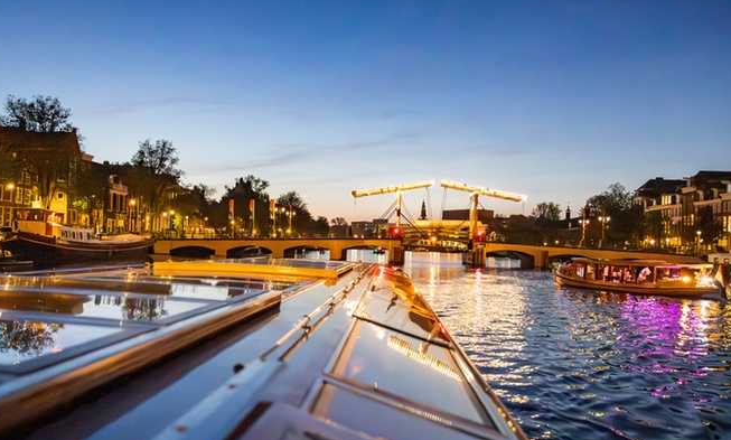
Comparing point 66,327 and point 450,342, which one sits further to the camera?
point 450,342

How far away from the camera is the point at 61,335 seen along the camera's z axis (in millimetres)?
1884

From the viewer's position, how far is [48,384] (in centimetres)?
127

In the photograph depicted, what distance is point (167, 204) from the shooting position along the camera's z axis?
6931cm

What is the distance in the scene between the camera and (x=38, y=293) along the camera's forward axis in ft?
10.1

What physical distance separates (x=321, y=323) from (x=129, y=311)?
4.28 feet

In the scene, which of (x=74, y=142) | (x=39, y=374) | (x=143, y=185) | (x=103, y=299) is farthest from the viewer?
(x=143, y=185)

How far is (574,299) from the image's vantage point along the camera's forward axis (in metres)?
23.6

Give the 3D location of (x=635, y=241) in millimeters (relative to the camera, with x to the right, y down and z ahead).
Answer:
(40326, 3315, 80352)

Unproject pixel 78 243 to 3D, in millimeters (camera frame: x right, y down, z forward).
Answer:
(-19388, 1607, 34779)

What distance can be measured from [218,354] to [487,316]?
1591 cm

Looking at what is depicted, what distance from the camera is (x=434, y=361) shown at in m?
3.53

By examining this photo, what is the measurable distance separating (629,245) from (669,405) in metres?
80.9

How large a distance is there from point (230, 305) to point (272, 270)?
4081 mm

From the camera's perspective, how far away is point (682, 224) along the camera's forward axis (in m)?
73.8

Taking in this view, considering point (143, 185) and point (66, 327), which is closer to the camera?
point (66, 327)

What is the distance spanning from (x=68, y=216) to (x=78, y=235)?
18472 mm

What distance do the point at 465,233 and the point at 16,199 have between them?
48.5m

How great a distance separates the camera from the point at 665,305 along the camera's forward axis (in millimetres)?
22209

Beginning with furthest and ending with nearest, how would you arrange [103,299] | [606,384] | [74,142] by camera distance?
[74,142]
[606,384]
[103,299]

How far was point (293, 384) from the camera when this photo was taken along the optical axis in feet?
6.32

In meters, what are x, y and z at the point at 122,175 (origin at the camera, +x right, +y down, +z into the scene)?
(-30.69, -5.59, 65.58)

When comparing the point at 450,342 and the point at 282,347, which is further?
the point at 450,342
